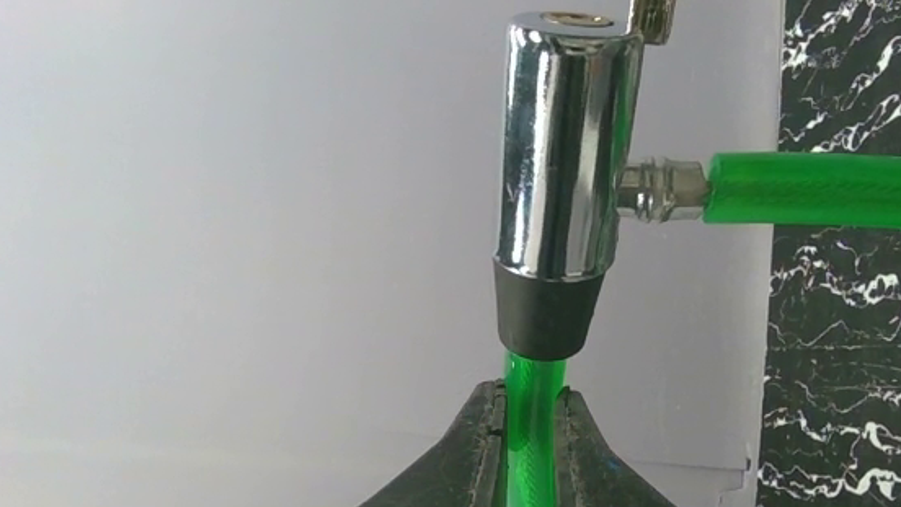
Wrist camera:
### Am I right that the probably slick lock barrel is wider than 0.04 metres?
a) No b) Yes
a)

